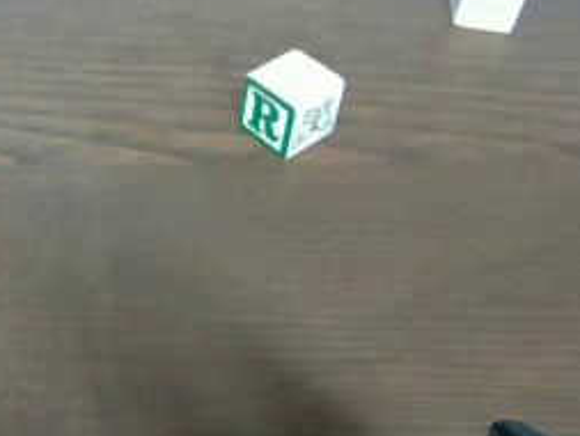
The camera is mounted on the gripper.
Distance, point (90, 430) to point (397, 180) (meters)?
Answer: Around 0.169 meters
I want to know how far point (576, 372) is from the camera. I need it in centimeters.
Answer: Around 28.1 centimeters
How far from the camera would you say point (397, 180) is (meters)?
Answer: Around 0.332 meters
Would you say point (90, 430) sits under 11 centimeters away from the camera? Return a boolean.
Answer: False
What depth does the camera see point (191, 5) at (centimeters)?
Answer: Around 39.9 centimeters
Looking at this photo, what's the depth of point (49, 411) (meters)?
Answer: Around 0.231 meters
